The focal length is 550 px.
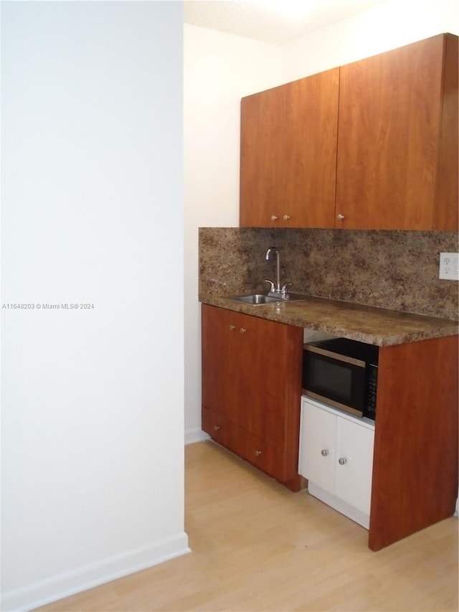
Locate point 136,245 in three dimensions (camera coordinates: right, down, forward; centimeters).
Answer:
(-34, -22, 203)

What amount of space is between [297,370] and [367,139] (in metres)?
1.13

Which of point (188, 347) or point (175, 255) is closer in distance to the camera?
point (175, 255)

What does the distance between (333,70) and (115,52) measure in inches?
47.5

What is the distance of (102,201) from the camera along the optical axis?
194 cm

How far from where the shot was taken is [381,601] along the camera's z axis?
6.59ft

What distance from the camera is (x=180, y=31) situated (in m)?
2.01

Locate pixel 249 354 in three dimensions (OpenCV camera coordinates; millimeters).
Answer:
(105, 256, 2934)

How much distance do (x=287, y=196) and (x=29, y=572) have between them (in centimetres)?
213

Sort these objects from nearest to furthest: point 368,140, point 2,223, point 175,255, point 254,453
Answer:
point 2,223 → point 175,255 → point 368,140 → point 254,453

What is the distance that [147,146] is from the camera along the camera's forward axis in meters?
2.00

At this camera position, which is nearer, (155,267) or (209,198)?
(155,267)

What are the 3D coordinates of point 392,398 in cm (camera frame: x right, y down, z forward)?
(66, 37, 223)

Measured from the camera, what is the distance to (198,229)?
3.28 m

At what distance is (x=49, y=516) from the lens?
198 centimetres

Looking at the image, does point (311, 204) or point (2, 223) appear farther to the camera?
point (311, 204)

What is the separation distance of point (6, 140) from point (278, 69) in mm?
2186

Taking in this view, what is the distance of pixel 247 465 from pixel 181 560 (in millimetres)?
893

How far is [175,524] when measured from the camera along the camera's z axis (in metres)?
2.26

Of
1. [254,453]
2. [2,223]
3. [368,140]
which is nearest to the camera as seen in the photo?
[2,223]

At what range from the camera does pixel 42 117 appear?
1.80 m

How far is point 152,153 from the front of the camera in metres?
2.02

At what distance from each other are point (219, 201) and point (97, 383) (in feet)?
5.40
